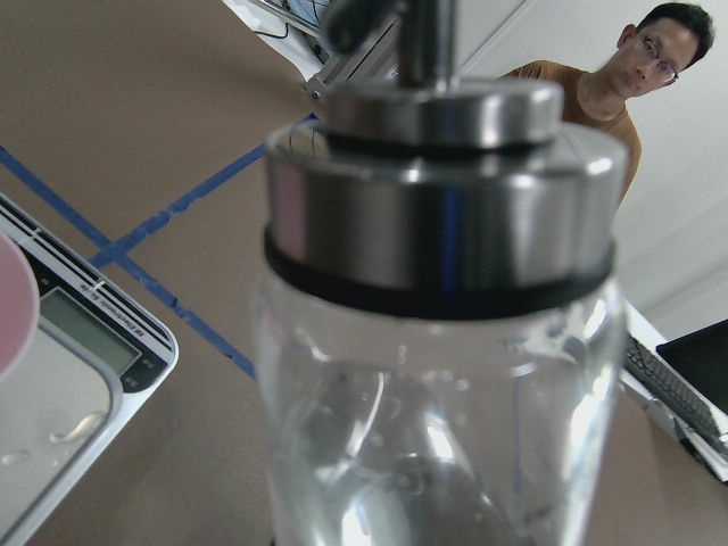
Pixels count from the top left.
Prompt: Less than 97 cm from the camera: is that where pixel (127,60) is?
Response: yes

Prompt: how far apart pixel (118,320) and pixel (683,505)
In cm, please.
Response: ~69.3 cm

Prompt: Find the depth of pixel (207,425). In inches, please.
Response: ~11.9 in

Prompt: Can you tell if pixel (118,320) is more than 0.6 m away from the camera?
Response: no

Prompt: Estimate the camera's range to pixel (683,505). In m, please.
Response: ~0.648 m

